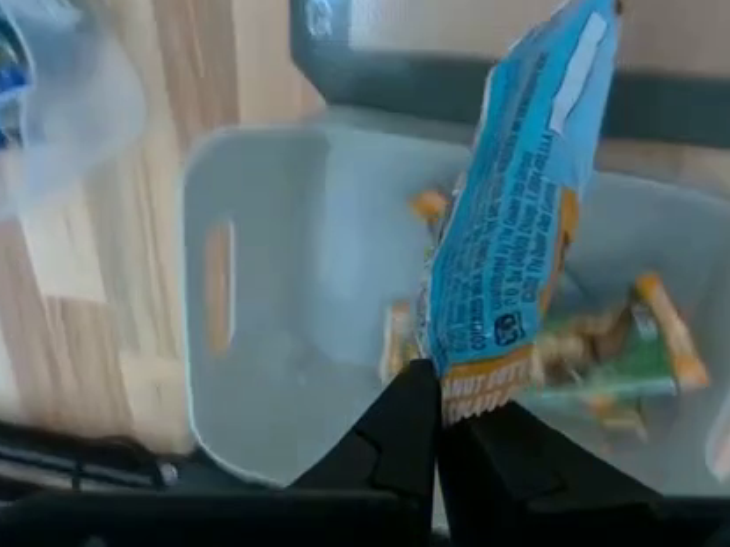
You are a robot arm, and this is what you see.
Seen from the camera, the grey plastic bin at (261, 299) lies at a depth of 29.1 cm.
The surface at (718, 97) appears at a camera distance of 21.2 cm.
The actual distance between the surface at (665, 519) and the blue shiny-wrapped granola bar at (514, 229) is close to 6.0 cm.
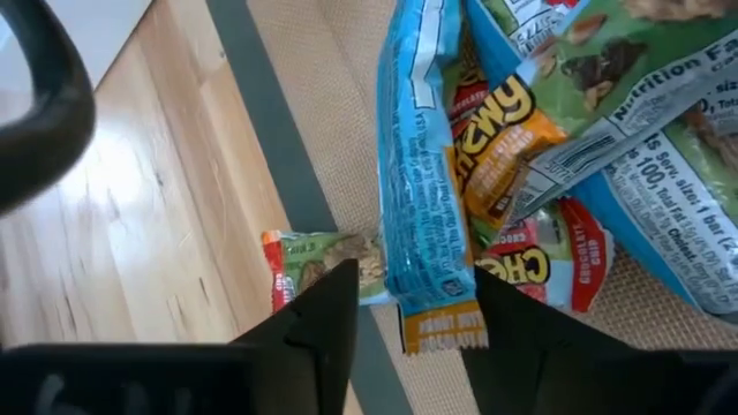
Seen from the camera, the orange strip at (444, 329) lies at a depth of 7.9 cm.
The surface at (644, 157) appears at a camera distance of 9.2 cm.
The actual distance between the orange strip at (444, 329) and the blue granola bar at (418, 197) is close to 2.8 cm.
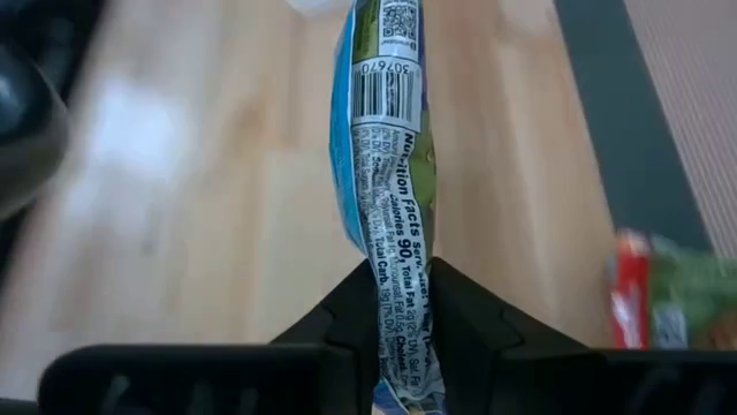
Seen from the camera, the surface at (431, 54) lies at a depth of 20.0 cm.
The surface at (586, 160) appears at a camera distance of 14.7 cm.
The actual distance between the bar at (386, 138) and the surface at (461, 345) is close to 4.8 cm.
